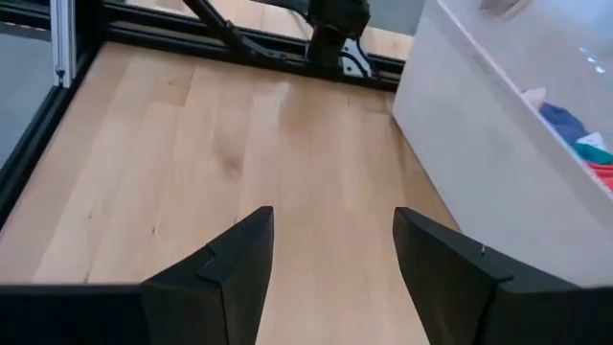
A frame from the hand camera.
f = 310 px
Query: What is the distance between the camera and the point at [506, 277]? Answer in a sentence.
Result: In this image, the depth of the point at [506, 277] is roughly 6.1 cm.
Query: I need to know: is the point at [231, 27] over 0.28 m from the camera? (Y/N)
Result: Y
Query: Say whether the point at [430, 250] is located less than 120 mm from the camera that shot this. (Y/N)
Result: Y
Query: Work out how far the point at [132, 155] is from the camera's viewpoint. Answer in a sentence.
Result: Seen from the camera, the point at [132, 155] lies at a depth of 39.5 cm.
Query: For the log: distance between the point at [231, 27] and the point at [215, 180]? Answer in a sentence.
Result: Taking depth into account, the point at [231, 27] and the point at [215, 180] are 24.5 cm apart.
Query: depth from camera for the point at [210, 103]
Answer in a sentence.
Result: The point at [210, 103] has a depth from the camera of 46.7 cm.
